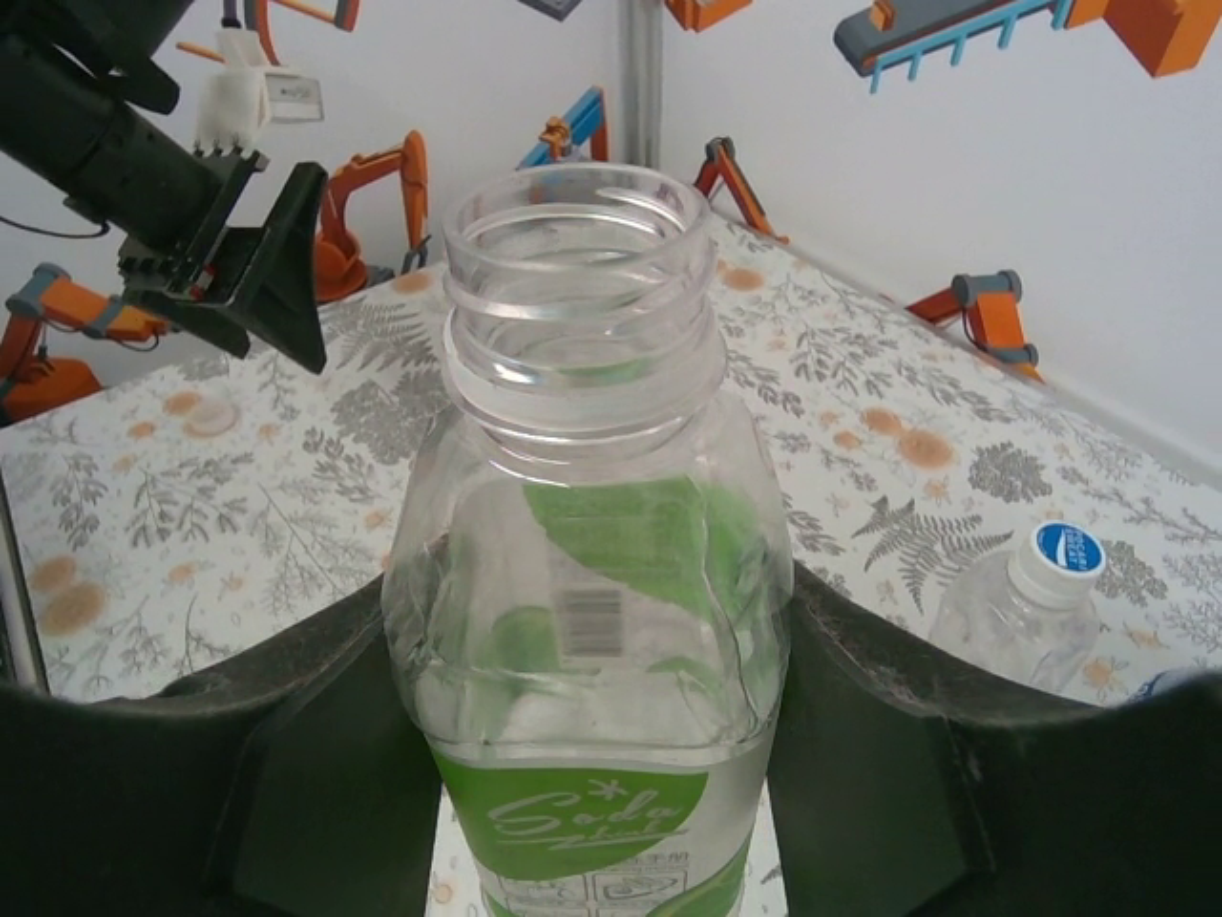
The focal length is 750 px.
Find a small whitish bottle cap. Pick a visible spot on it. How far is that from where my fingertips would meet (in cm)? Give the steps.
Where the fingertips would meet: at (605, 552), depth ≈ 14.9 cm
Small whitish bottle cap: at (1058, 562), depth ≈ 29.7 cm
Forward = object depth - fingertip depth = 29.7 - 14.9 = 14.8 cm
Right of the fingertips ≈ 17.8 cm
Down from the fingertips ≈ 2.3 cm
Straight-line distance = sqrt(forward^2 + right^2 + down^2) = sqrt(14.8^2 + 17.8^2 + 2.3^2) = 23.3 cm
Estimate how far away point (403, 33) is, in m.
0.695
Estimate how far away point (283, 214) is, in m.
0.416
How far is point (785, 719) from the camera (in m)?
0.108
